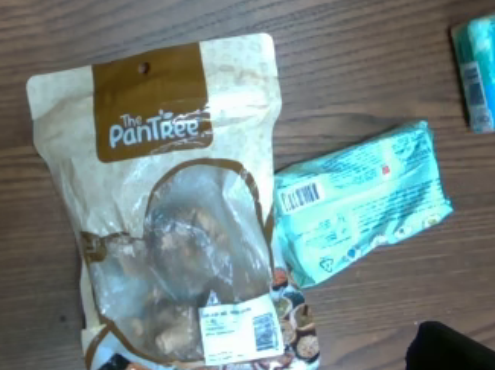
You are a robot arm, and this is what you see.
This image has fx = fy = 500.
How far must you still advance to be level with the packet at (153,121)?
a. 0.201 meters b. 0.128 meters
a

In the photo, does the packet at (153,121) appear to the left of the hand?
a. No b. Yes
b

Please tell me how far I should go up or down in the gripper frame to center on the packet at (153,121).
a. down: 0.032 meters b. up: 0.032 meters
a

